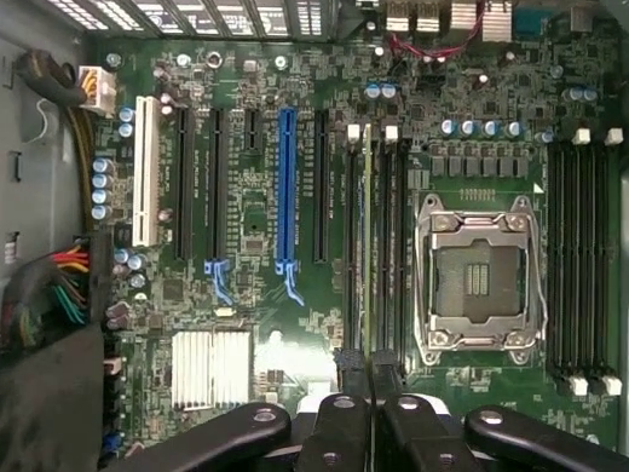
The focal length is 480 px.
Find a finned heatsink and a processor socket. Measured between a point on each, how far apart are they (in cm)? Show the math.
Finned heatsink: pixel (213, 364), depth ~ 27.7 cm
Processor socket: pixel (478, 278), depth ~ 29.1 cm
Gap in the image plane ~ 16.5 cm
Depth gap = 29.1 - 27.7 = 1.4 cm
Distance = sqrt(gap in the image plane**2 + depth gap**2) = sqrt(16.5**2 + 1.4**2) = 16.6 cm
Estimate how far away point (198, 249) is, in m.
0.286
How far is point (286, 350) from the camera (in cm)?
28.7
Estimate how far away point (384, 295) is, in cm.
28.9
